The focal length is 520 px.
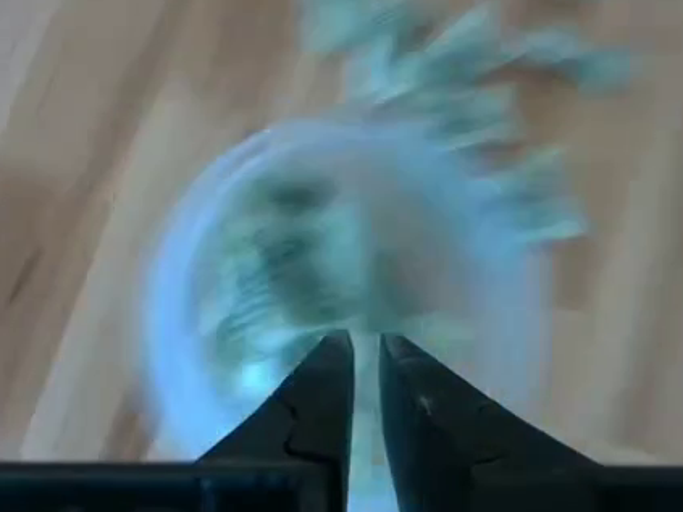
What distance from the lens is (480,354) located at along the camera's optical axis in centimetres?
23.7

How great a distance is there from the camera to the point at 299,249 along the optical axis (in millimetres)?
210

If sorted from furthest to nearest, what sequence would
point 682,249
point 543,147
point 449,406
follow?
point 682,249, point 543,147, point 449,406

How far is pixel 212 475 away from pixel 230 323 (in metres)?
0.17

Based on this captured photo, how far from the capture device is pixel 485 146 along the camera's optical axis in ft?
0.78

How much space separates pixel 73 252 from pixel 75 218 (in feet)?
0.04

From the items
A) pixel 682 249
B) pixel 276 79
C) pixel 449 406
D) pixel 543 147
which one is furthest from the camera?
pixel 682 249

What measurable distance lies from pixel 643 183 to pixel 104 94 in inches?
10.00

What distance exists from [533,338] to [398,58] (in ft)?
0.46

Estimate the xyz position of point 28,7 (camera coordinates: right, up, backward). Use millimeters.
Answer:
(-110, 87, -181)

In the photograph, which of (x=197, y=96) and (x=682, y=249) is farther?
(x=682, y=249)

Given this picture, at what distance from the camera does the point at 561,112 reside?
25.4 cm

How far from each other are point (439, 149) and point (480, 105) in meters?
0.03

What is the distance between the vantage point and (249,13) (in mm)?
207

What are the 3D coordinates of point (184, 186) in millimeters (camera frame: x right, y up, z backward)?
(-59, 26, -197)

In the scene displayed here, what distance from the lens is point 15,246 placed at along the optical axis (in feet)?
0.58

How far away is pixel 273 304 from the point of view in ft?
0.67

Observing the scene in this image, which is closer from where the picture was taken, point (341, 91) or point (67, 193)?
point (67, 193)

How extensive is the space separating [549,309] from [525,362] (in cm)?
2.8

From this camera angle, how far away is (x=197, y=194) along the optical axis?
198mm

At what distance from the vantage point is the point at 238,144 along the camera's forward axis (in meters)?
0.20

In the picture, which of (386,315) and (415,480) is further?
(386,315)

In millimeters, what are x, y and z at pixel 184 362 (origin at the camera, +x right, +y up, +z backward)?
(-59, -40, -194)
